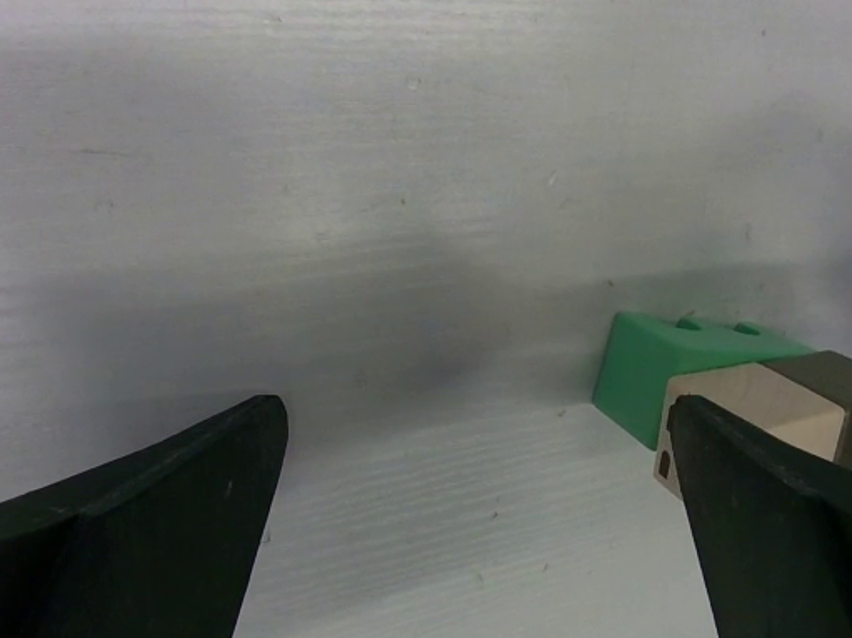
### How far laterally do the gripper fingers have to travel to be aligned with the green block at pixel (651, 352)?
Right by 4.5 centimeters.

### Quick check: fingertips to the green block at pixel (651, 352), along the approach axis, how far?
2.7 centimeters.

